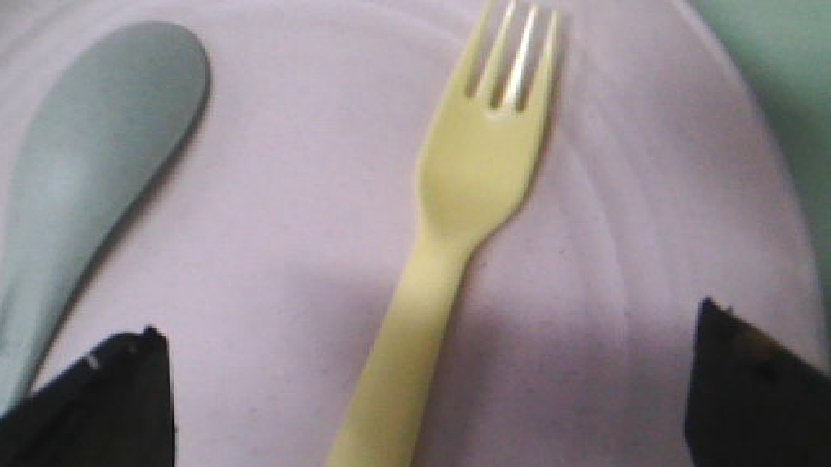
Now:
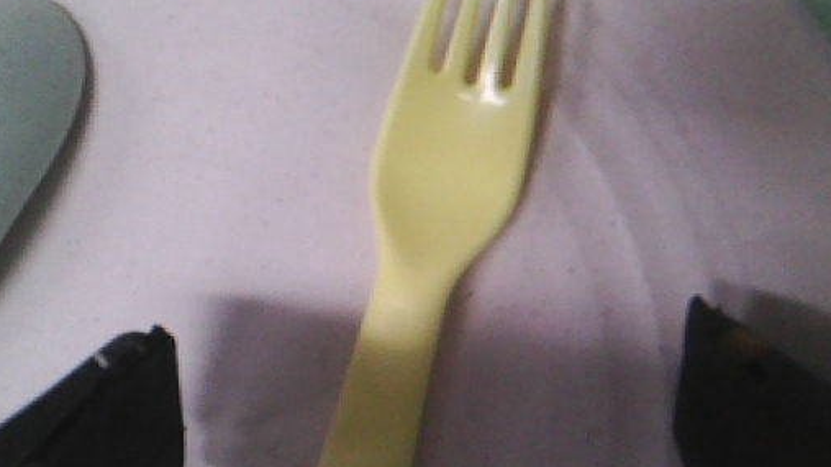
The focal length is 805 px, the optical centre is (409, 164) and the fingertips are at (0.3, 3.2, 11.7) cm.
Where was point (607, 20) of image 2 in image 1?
[599, 67]
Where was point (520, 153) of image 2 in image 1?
[528, 160]
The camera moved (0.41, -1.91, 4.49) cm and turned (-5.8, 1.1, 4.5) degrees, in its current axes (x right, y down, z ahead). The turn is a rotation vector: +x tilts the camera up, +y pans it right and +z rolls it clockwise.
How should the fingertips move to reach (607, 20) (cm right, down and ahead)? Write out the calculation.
Same point in image 1: (599, 67)
Lens distortion: small
Corrected for the turn = (599, 67) rotated by (5.8, -1.1, -4.5) degrees = (575, -31)
Shift in y = -31 − 20 = -51 px
Pixels from centre = -31 − 164 = -195 px
Depth = (focal length × move down − pixels from centre × move ahead) ÷ shift = (805 × (-1.91) − (-195) × 4.49) ÷ (-51) = (-1537.55 − (-875.55)) ÷ (-51) = -662 ÷ (-51) = 13.0 cm
Right of the camera = (x − centre x) × depth ÷ focal length = (607 − 409) × 13.0 ÷ 805 = 3.2 cm
Down from the camera = (y − centre y) × depth ÷ focal length = (20 − 164) × 13.0 ÷ 805 = -2.3 cm
Offset = (right, down, depth) − fingertips = (3.2, -2.3, 13.0) − (0.3, 3.2, 11.7) = (2.9, -5.5, 1.3) cm
Is that point where the fingertips would close? no
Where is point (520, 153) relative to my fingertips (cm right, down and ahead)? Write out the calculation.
Same point in image 1: (528, 160)
Lens distortion: small
Corrected for the turn = (528, 160) rotated by (5.8, -1.1, -4.5) degrees = (509, 70)
Shift in y = 70 − 153 = -83 px
Pixels from centre = 70 − 164 = -94 px
Depth = (focal length × move down − pixels from centre × move ahead) ÷ shift = (805 × (-1.91) − (-94) × 4.49) ÷ (-83) = (-1537.55 − (-422.06)) ÷ (-83) = -1115.49 ÷ (-83) = 13.4 cm
Right of the camera = (x − centre x) × depth ÷ focal length = (520 − 409) × 13.4 ÷ 805 = 1.8 cm
Down from the camera = (y − centre y) × depth ÷ focal length = (153 − 164) × 13.4 ÷ 805 = -0.2 cm
Offset = (right, down, depth) − fingertips = (1.8, -0.2, 13.4) − (0.3, 3.2, 11.7) = (1.5, -3.4, 1.7) cm
Is that point where the fingertips would close? no
